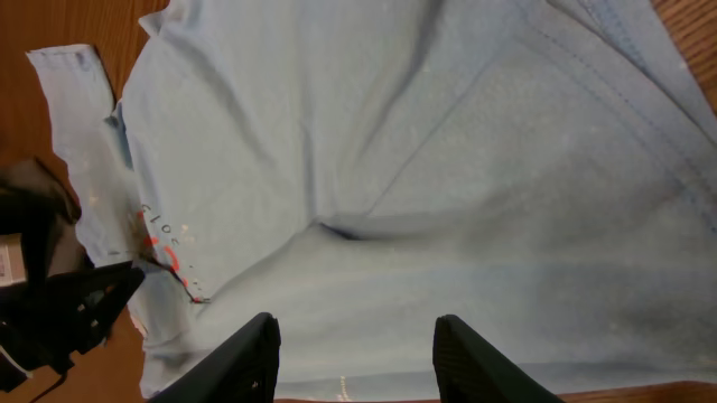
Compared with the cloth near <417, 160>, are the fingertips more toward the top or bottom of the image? The fingertips are closer to the bottom edge than the cloth near <417, 160>.
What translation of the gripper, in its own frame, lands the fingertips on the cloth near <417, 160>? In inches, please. 1.3 in right, 0.3 in up and 4.6 in forward to reach the cloth near <417, 160>.
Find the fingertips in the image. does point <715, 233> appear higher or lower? In the image, point <715, 233> appears higher than the fingertips.
